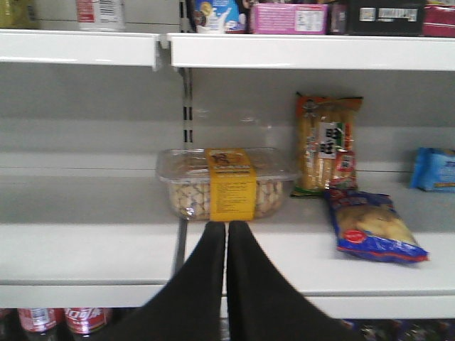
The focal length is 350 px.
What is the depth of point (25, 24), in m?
0.580
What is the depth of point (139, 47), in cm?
34.3
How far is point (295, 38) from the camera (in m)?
0.330
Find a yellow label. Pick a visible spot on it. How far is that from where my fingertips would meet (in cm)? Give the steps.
Where the fingertips would meet: at (227, 247), depth ≈ 12.0 cm
Yellow label: at (232, 173), depth ≈ 54.2 cm
Ahead = object depth - fingertip depth = 54.2 - 12.0 = 42.2 cm
Right of the fingertips ≈ 0.9 cm
Down from the fingertips ≈ -0.8 cm
Straight-line distance = sqrt(ahead^2 + right^2 + down^2) = sqrt(42.2^2 + 0.9^2 + (-0.8)^2) = 42.2 cm
